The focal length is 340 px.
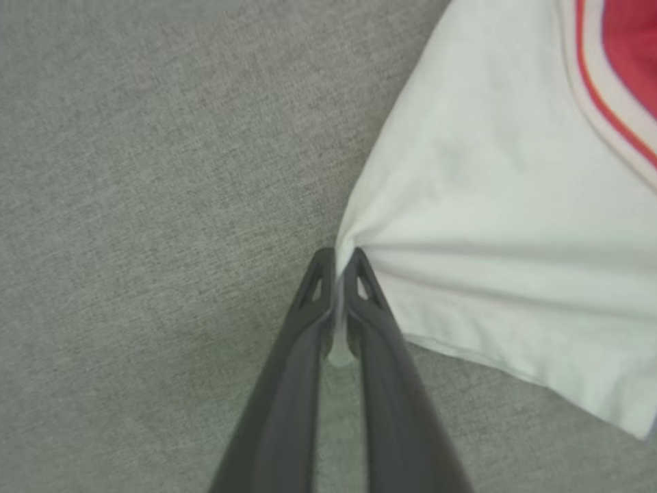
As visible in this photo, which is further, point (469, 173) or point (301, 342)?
point (469, 173)

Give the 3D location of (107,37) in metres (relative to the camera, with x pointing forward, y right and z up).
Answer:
(0.115, -0.081, 0.077)

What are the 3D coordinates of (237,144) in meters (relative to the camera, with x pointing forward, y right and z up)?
(0.114, -0.032, 0.036)

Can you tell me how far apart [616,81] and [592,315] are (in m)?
0.08

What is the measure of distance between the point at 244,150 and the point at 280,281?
0.05m

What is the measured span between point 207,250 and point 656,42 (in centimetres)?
16.2

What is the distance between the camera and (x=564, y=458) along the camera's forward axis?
12.0 cm

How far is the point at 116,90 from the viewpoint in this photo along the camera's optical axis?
0.12 m

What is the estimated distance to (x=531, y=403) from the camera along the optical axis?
0.12 metres

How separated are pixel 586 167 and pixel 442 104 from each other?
0.05 meters

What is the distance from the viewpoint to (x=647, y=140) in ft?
0.34

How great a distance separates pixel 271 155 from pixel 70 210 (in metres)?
0.08

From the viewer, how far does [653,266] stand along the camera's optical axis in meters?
0.11

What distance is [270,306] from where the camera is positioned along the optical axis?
11.9cm

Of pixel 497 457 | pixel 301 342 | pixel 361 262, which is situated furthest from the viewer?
pixel 497 457

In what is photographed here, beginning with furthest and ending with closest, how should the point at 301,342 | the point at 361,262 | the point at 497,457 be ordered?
the point at 497,457 → the point at 361,262 → the point at 301,342

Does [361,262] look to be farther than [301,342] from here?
Yes

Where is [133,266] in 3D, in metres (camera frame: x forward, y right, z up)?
(0.123, -0.073, -0.008)

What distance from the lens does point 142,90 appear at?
11.5cm

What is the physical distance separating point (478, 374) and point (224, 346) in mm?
91

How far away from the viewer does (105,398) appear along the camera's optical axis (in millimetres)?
132

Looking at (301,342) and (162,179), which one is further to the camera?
(162,179)

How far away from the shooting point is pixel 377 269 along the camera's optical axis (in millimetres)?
113
